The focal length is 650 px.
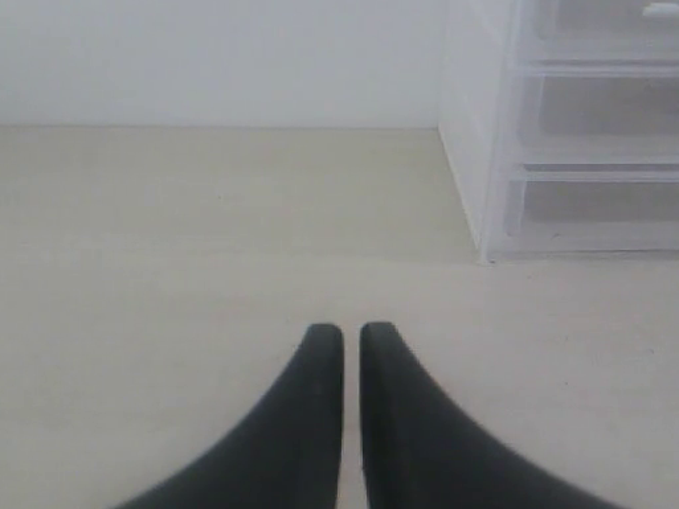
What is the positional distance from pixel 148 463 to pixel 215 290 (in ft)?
0.46

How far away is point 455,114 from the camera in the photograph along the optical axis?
1.838 feet

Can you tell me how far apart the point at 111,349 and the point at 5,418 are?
0.216 feet

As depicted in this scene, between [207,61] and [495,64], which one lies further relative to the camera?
[207,61]

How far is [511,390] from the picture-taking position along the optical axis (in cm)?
37.2

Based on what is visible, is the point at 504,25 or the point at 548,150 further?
the point at 548,150

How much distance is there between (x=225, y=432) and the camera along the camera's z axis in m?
0.35

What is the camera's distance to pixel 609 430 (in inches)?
13.72

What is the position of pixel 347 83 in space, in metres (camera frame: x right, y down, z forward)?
(0.008, -0.172, 0.647)

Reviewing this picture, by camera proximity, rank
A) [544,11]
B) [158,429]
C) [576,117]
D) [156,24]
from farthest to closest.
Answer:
[156,24], [576,117], [544,11], [158,429]

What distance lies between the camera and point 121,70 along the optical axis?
645mm

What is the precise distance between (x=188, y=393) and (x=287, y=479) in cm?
32.1

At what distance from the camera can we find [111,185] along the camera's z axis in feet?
1.89

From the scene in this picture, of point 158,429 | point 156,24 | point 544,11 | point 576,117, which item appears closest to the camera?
point 158,429

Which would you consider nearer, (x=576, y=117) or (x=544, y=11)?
(x=544, y=11)

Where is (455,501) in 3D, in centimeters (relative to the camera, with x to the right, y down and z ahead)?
(1.1, 2.3, 6.1)

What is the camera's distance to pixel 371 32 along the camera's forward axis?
617mm

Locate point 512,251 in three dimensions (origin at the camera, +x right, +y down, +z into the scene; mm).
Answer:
(127, -2, 476)

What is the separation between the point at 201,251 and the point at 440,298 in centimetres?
18.1

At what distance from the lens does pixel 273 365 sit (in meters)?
0.39

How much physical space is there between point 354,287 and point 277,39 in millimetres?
296

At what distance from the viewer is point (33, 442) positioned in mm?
346
